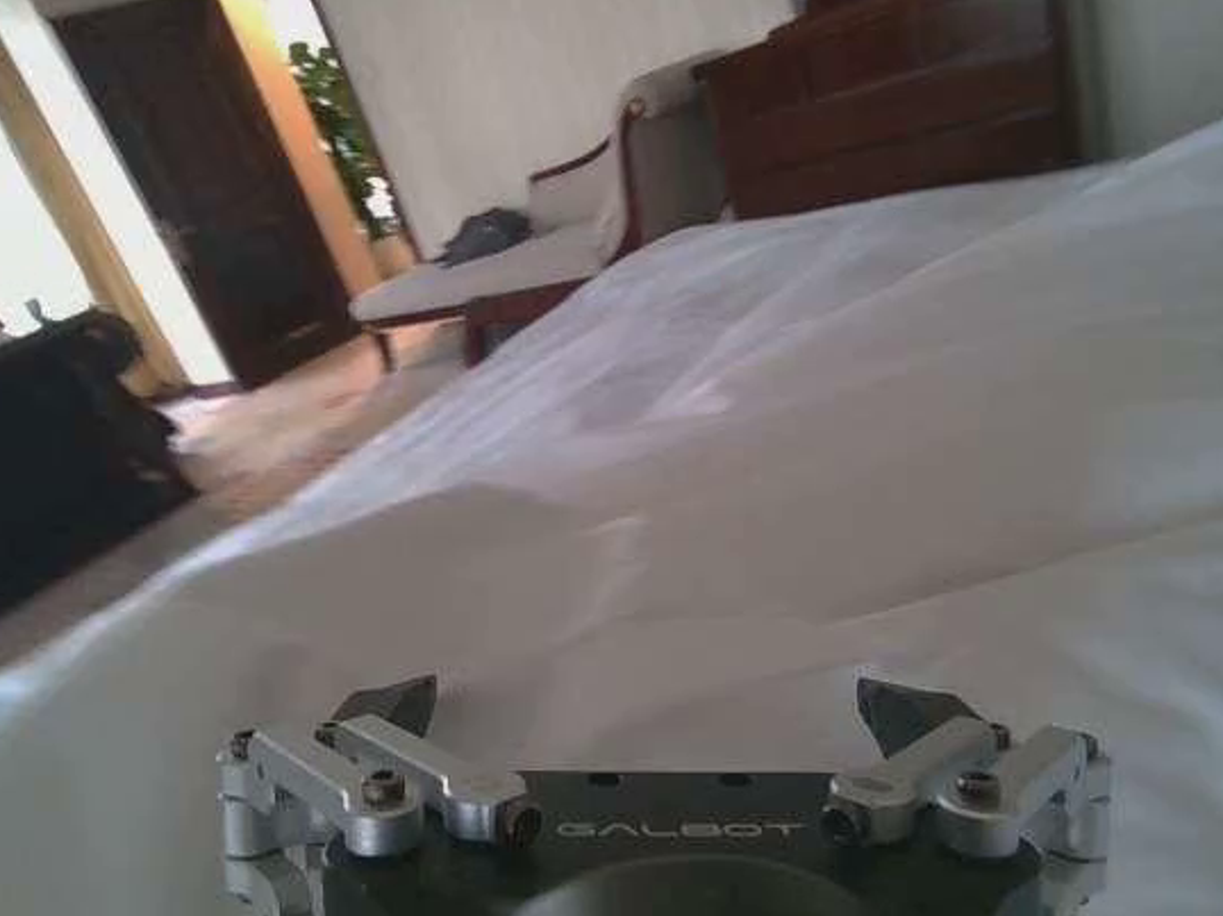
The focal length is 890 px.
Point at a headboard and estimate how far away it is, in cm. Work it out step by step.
Location: (917, 76)
Opposite edges: (713, 104), (1070, 47)
Size in the image = √((1070 − 713)² + (104 − 47)²) = 362 px
Real size ≈ 108.3 cm
Distance = focal length × real size / size in the image = 890 × 108.3 / 362 = 266.3 cm
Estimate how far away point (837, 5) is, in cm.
300.6
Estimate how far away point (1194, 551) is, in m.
0.322
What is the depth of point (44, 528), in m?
3.186
